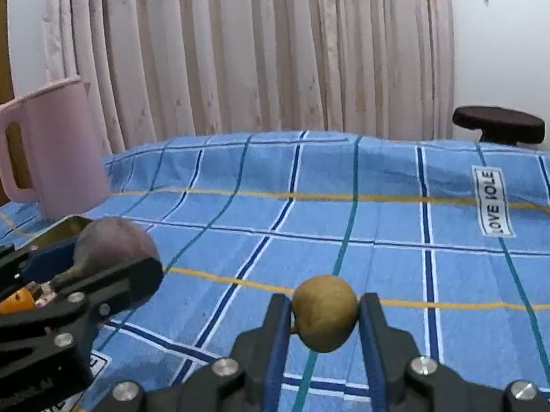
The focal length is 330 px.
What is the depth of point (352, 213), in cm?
35.6
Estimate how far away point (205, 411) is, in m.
0.062
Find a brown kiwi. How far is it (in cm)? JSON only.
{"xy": [323, 300], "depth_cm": 11.3}
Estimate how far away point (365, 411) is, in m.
0.158
